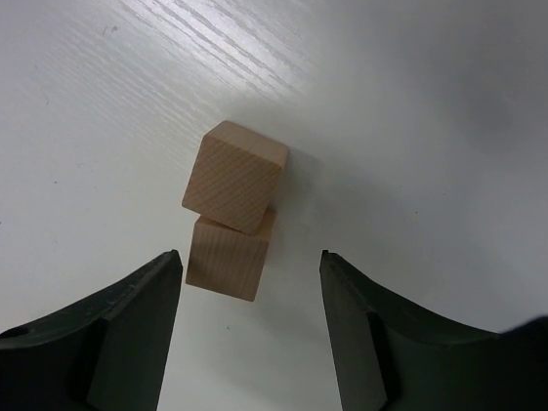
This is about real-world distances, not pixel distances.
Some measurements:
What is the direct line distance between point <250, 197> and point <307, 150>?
approx 3.5 centimeters
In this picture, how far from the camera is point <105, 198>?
17.9 centimeters from the camera.
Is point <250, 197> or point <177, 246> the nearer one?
Pretty sure it's point <250, 197>.
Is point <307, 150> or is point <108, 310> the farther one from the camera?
Point <307, 150>.
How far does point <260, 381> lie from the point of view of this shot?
Point <260, 381> sits about 21.0 centimeters away.
